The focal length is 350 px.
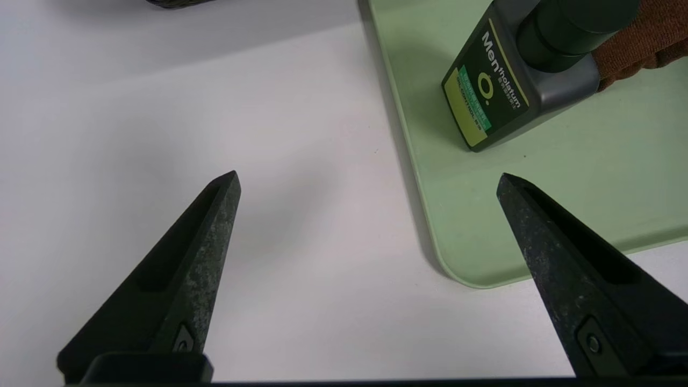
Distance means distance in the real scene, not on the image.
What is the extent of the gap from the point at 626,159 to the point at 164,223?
35.9cm

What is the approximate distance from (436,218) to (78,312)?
27.9cm

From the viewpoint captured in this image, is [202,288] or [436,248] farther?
[436,248]

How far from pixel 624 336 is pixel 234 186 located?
0.358 feet

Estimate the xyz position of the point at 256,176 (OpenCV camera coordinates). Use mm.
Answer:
(-68, -15, 269)

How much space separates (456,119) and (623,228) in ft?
0.490

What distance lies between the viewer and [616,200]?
25.9cm

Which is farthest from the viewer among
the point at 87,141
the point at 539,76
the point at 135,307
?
the point at 87,141

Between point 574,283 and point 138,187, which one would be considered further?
point 138,187

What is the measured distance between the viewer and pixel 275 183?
26.8 cm

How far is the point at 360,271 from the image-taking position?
25.9 cm

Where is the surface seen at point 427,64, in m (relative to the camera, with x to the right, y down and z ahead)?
(0.066, -0.104, 0.275)

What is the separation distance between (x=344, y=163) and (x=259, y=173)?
66 mm

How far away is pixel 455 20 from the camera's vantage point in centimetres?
27.9

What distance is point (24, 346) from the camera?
0.846ft

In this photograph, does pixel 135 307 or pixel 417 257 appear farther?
pixel 417 257

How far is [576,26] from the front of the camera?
5.24 inches

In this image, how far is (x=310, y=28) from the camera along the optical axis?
0.282 m

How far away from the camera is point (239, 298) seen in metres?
0.259

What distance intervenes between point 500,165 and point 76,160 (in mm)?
333

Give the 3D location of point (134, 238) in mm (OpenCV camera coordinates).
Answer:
(-161, 33, 265)

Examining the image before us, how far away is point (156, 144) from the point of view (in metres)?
0.274

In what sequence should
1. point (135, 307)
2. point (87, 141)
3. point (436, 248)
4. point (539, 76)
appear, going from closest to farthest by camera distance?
point (135, 307), point (539, 76), point (436, 248), point (87, 141)
